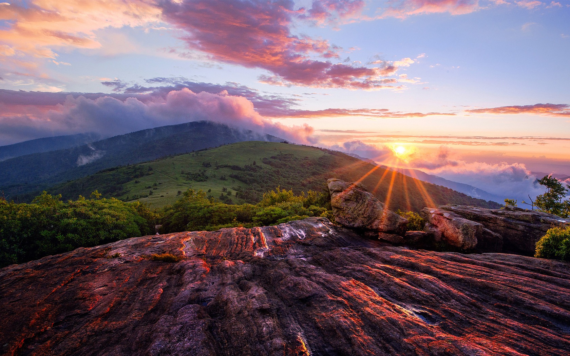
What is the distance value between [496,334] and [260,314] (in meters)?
10.4

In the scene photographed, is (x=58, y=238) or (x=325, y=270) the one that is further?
(x=58, y=238)

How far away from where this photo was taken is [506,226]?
77.9 ft

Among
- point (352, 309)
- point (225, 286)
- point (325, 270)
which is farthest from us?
point (325, 270)

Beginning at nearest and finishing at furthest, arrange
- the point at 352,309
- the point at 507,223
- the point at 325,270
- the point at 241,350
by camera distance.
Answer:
the point at 241,350 < the point at 352,309 < the point at 325,270 < the point at 507,223

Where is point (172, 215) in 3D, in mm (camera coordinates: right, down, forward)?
(-17139, 5713, 34094)

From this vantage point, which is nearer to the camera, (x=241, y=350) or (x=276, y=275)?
(x=241, y=350)

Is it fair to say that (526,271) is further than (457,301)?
Yes

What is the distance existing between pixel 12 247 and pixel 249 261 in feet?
61.8

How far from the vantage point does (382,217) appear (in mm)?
23281

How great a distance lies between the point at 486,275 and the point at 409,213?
1926 centimetres

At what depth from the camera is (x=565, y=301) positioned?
448 inches

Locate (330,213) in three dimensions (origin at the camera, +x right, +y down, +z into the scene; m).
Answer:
(6.23, 4.83, 30.78)

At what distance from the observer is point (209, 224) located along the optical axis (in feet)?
103

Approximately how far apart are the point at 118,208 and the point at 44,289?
53.7 feet

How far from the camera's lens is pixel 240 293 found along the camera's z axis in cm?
1264

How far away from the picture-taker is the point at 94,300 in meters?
11.9

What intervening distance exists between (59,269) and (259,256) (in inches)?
512

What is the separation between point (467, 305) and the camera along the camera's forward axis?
11.6 meters

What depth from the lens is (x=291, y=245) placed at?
20422 mm

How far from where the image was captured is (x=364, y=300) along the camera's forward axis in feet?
38.7

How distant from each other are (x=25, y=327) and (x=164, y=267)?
6.68 m

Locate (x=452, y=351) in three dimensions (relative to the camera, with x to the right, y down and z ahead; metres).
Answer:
(6.32, 6.54, 8.45)
